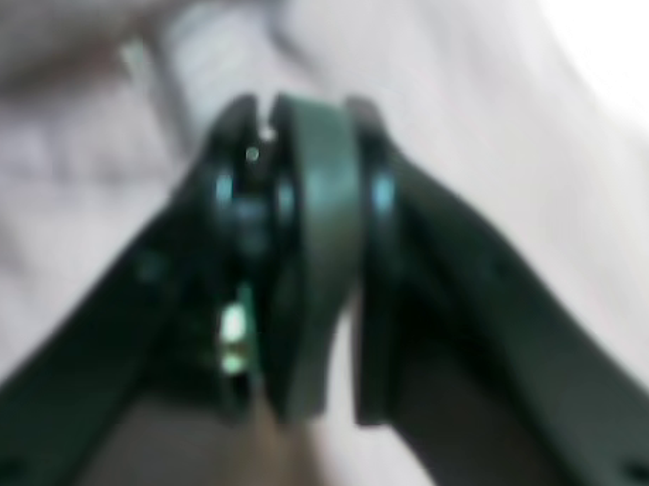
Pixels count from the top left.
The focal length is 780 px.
From the lens, the spot at (562, 147) is about 195 millimetres away.
The camera sees the spot at (95, 376) at a depth of 69 millimetres.
Of the spot at (371, 451) and the spot at (324, 235), the one sitting further away is the spot at (371, 451).
The Euclidean distance from the spot at (286, 54) to the spot at (371, 451) measures 105 millimetres.
The estimated depth of the spot at (310, 242) from the camera is 89 millimetres.
The range from the camera to the spot at (487, 13) is 197 millimetres.
